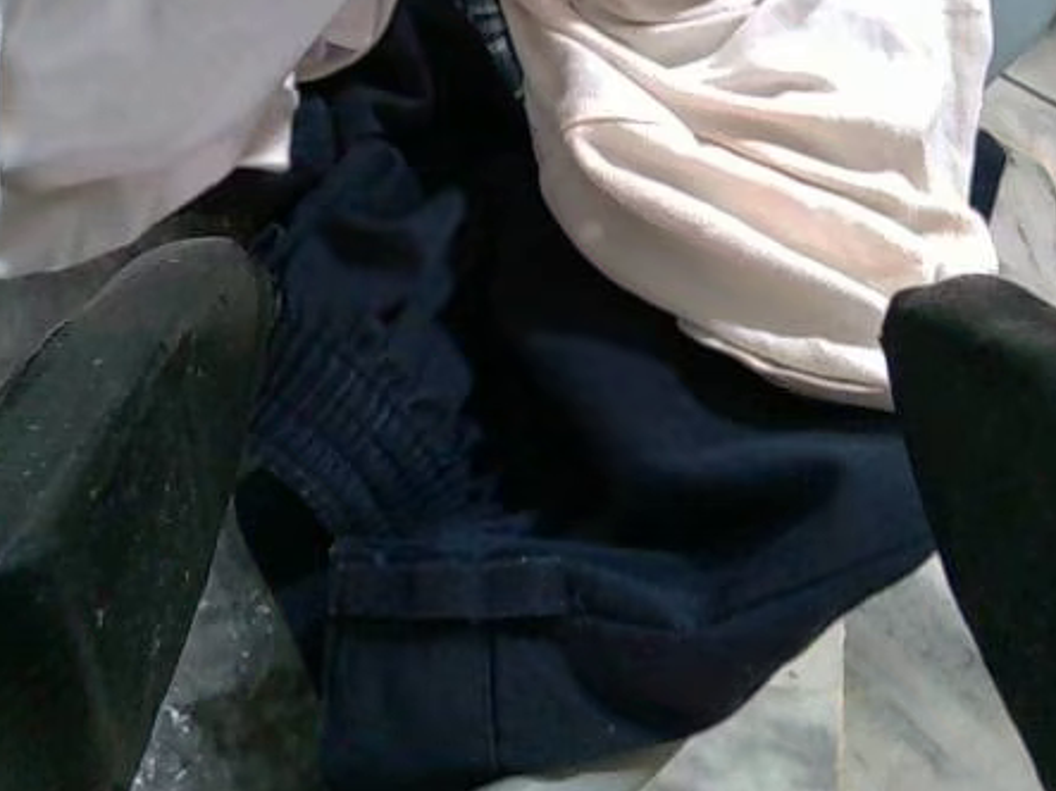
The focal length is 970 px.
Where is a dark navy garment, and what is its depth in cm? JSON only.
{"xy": [551, 499], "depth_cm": 21.4}
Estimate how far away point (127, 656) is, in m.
0.07
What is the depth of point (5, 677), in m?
0.06
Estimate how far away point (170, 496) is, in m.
0.07
